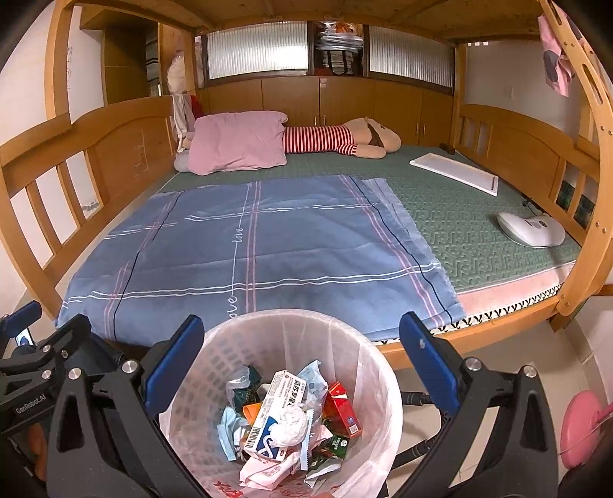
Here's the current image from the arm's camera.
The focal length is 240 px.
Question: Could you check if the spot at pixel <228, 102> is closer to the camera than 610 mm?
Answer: No.

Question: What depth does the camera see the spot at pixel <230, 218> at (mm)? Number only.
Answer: 680

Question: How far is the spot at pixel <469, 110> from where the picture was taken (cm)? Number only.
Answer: 115.8

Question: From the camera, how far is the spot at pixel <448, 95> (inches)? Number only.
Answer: 50.0

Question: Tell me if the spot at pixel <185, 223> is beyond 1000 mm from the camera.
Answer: No.

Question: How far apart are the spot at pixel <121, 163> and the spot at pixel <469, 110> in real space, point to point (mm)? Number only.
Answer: 2091

